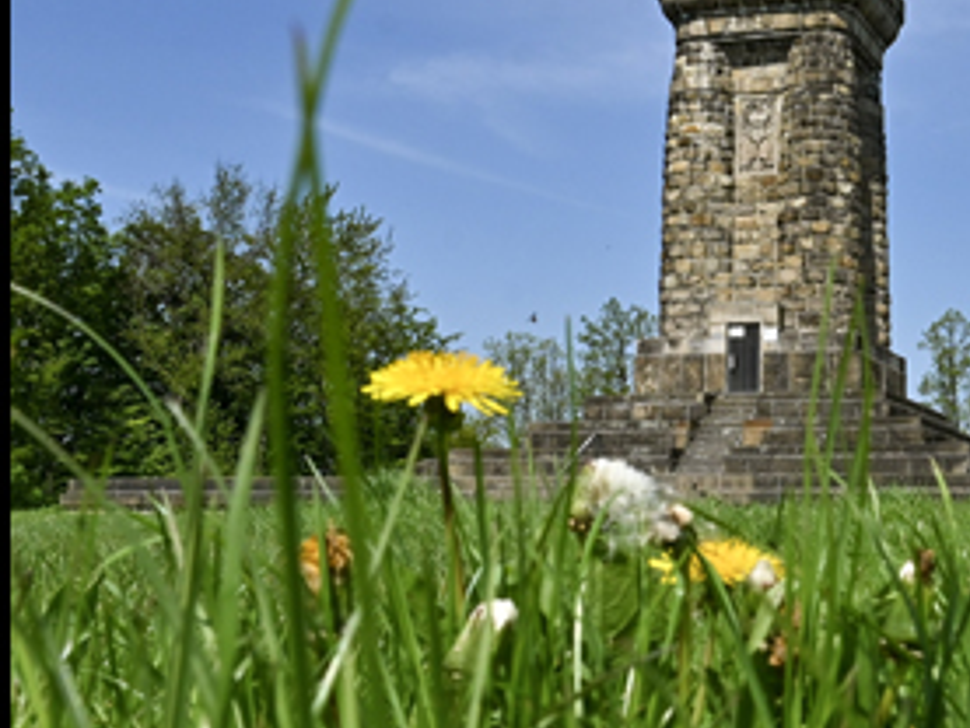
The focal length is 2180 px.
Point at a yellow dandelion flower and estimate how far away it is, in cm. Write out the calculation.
Location: (442, 383)
Edge pixels: (372, 376), (516, 386)
Apparent size = sqrt((516 - 372)**2 + (386 - 376)**2) = 144 px
Actual size ~ 3.9 cm
Depth = focal length * actual size / apparent size = 2180 * 3.9 / 144 = 59.0 cm
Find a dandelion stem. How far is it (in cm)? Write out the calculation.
Location: (449, 519)
Edge pixels: (439, 414), (456, 624)
Apparent size = sqrt((456 - 439)**2 + (624 - 414)**2) = 211 px
Actual size ~ 5.8 cm
Depth = focal length * actual size / apparent size = 2180 * 5.8 / 211 = 59.9 cm
